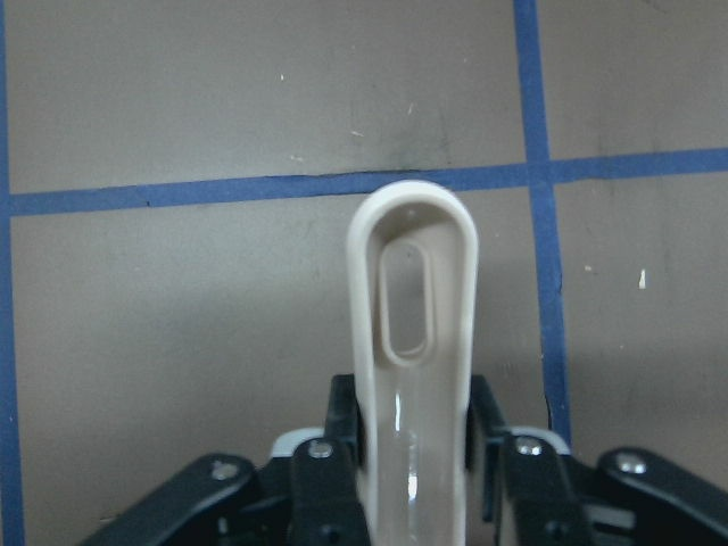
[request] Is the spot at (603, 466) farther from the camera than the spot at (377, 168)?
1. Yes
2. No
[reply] 2
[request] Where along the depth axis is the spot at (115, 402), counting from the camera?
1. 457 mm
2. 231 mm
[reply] 2
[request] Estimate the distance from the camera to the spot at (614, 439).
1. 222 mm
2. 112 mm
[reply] 1
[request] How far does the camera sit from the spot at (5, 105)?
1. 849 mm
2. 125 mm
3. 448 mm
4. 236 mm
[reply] 4
